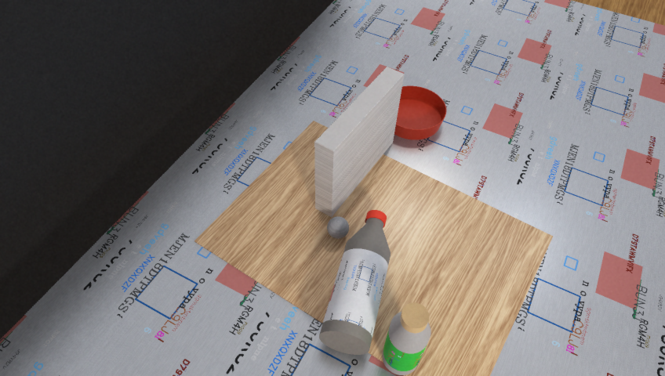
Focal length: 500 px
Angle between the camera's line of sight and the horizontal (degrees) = 52
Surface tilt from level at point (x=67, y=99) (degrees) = 90
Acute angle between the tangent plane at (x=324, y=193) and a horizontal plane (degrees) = 90
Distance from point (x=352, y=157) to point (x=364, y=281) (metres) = 0.190
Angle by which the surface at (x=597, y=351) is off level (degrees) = 0
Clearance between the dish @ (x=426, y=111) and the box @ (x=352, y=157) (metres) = 0.017
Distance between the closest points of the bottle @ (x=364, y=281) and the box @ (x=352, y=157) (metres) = 0.052
